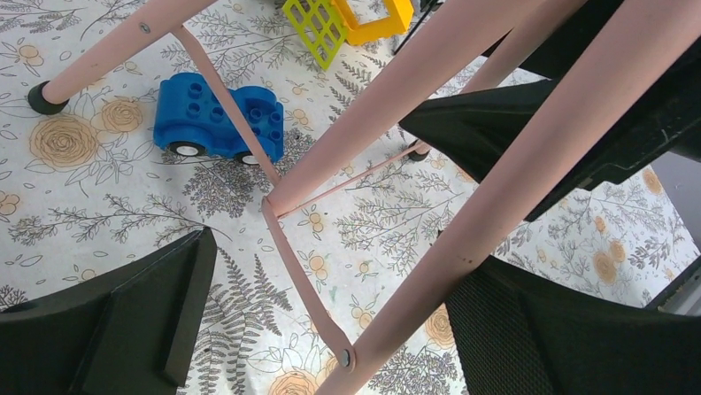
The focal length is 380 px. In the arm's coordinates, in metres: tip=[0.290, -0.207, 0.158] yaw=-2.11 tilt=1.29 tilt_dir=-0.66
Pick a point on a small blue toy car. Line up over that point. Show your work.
Small blue toy car: pixel (194, 128)
Going straight down, the gripper lands at: (240, 283)
Offset right in the picture ~ -0.049 m
Offset up in the picture ~ 0.098 m
Picture right, in the arm's axes = (cos(yaw), sin(yaw)) = (cos(-2.11), sin(-2.11)) = (-0.513, -0.858)
Picture up, in the arm's axes = (-sin(yaw), cos(yaw)) = (0.858, -0.513)
Move = offset right * picture right + offset up * picture up = -0.049 * (-0.513, -0.858) + 0.098 * (0.858, -0.513) = (0.109, -0.008) m
New position = tip + move = (0.290, -0.207) + (0.109, -0.008) = (0.399, -0.215) m
Distance to move = sqrt(0.109**2 + (-0.008)**2) = 0.109 m
Lined up before moving (within 0.02 m)? 0.109 >= 0.02, so no
